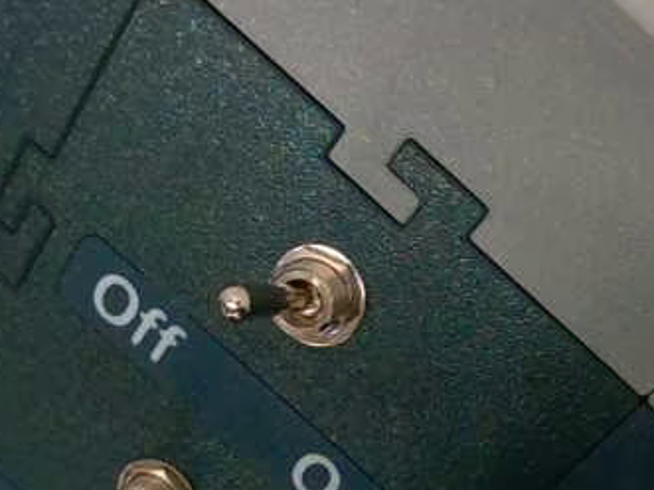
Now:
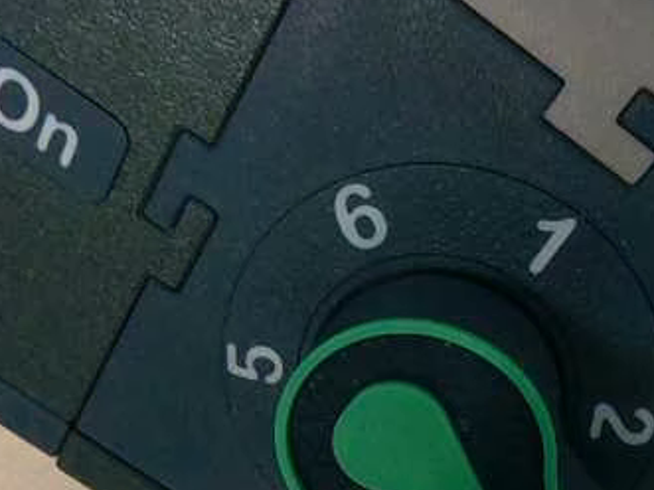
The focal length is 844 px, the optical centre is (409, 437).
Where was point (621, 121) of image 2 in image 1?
out of view
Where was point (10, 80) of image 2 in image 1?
[319, 463]
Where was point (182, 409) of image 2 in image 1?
out of view
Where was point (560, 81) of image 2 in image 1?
out of view
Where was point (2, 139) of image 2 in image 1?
out of view
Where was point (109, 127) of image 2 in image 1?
out of view
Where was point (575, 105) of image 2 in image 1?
out of view
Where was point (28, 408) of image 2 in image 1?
out of view
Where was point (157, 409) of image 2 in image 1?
out of view
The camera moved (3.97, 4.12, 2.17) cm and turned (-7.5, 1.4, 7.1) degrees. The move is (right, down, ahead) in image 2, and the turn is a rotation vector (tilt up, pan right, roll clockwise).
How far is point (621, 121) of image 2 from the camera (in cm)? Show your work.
Match in image 1: out of view, so can't triangulate
Depth by eye ≈ 11.2 cm
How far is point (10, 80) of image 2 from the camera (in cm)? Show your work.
Match in image 1: (319, 463)
Lens distortion: small
Corrected for the turn = (319, 463) rotated by (7.5, -1.4, -7.1) degrees = (295, 365)
Shift in x = 295 − 10 = 285 px
Pixels from centre = 295 − 409 = -114 px
Depth = (focal length × move right − pixels from centre × move ahead) / shift = (844 × 3.97 − (-114) × 2.17) / 285 = (3350.68 − (-247.38)) / 285 = 3598.06 / 285 = 12.6 cm
